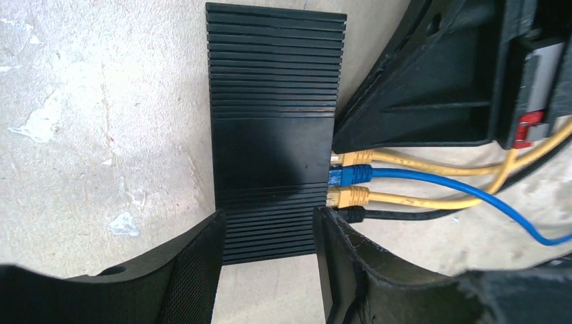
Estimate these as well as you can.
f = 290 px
which of the spot at [462, 268] and the spot at [121, 141] does the camera see from farther away -> spot at [462, 268]
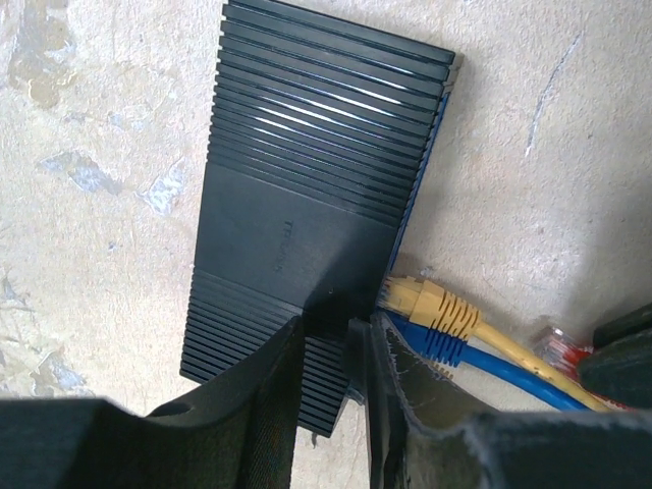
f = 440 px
which of the spot at [619, 306] and the spot at [630, 442] does the camera see from farther away -> spot at [619, 306]
